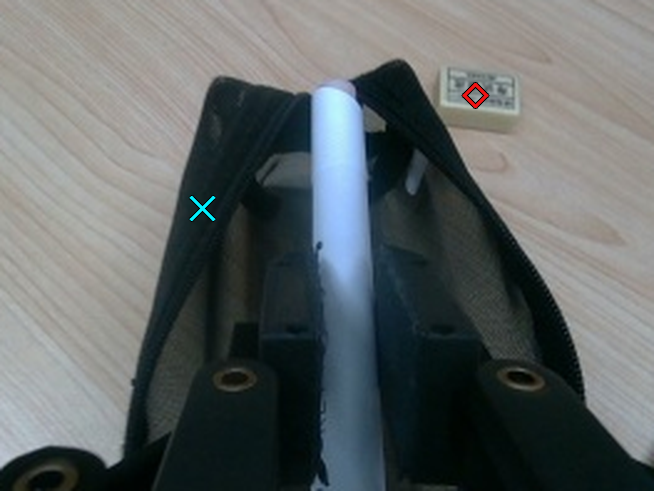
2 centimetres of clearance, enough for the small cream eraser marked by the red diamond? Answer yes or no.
no

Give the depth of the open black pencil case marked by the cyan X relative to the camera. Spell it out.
thirteen centimetres

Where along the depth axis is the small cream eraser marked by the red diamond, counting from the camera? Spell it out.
twenty-two centimetres

